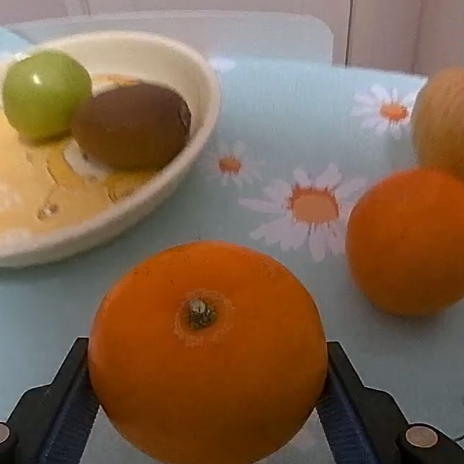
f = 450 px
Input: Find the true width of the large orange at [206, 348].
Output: 2.1 inches
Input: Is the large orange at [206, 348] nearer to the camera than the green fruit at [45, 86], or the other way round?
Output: the large orange
